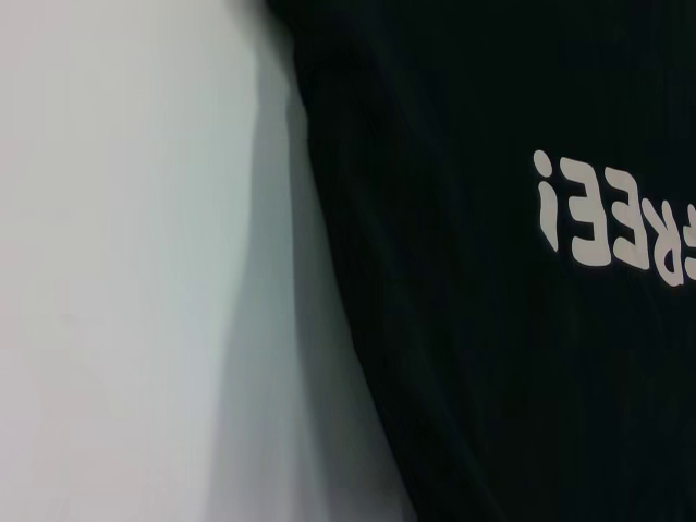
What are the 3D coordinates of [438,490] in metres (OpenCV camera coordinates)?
(0.028, 0.072, 0.210)

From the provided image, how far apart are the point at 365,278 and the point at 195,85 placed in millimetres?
80

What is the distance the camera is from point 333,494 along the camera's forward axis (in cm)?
20.0

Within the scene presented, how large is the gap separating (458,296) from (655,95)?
0.241 m

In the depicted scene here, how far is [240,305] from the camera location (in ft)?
0.639

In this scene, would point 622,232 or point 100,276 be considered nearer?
point 100,276

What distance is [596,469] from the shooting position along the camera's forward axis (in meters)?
0.277

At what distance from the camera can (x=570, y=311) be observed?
0.291m

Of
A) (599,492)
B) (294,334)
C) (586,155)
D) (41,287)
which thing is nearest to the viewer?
(41,287)

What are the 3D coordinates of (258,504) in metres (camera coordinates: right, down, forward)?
(-0.025, 0.067, 0.184)

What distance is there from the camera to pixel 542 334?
10.77 inches

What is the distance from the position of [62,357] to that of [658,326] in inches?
11.20

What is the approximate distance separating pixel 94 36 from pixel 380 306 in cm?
11.5

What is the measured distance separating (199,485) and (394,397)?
66mm

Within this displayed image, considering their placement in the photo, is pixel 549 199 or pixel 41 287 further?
pixel 549 199

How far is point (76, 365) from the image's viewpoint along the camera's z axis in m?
0.162

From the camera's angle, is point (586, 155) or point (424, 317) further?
point (586, 155)

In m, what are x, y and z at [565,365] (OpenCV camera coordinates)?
(0.091, 0.044, 0.278)

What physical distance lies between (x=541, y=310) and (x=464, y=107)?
0.091 metres

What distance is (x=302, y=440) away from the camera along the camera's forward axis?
0.197 m

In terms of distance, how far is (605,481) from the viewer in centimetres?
27.9

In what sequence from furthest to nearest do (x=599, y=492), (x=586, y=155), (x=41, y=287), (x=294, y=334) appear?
(x=586, y=155)
(x=599, y=492)
(x=294, y=334)
(x=41, y=287)

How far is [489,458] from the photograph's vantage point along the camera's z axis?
236 millimetres
